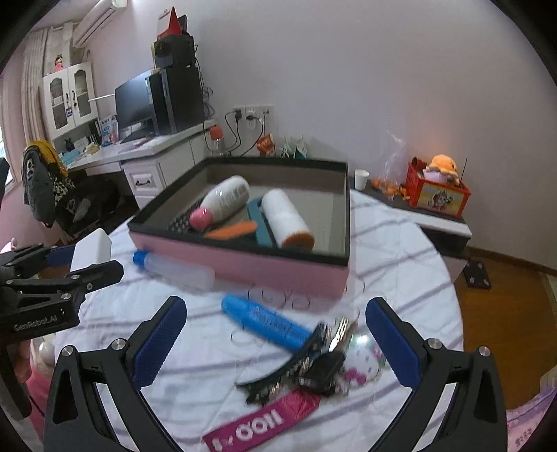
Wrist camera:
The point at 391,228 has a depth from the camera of 284 mm.
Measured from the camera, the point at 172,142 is 858 mm away.
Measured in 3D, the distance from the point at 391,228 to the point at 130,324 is 365 mm.
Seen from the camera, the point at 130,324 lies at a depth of 187 mm.
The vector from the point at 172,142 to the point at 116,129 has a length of 1128 mm.
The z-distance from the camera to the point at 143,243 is 251 mm.
